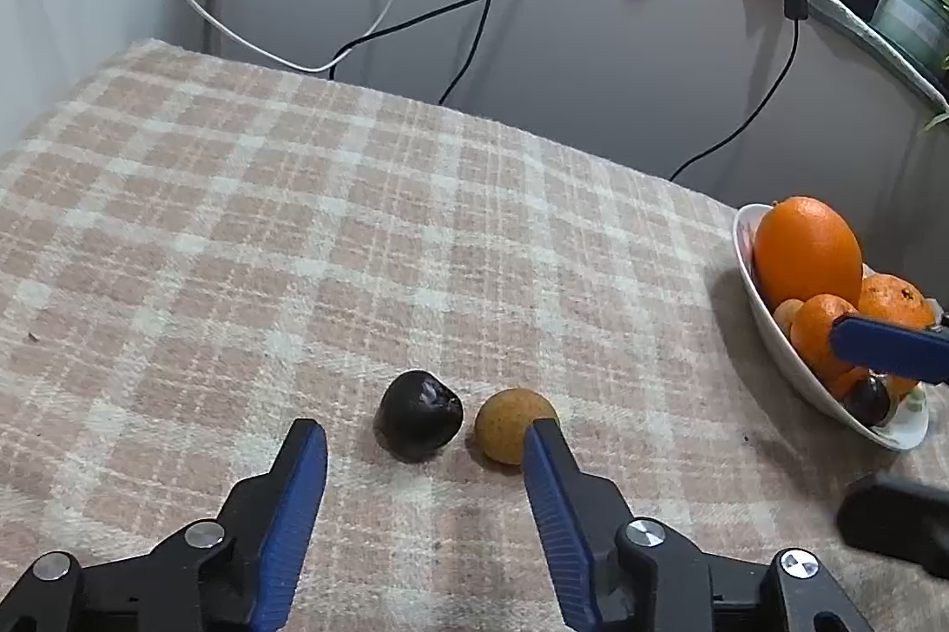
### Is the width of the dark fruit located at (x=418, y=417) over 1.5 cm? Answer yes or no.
yes

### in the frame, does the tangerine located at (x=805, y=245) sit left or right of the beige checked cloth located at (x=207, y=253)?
right

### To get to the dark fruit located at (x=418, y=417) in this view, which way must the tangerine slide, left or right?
left

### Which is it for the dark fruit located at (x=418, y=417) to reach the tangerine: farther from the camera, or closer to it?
farther

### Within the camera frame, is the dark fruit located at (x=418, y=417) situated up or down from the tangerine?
down

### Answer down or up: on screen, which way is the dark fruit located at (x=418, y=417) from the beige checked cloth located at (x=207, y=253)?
down

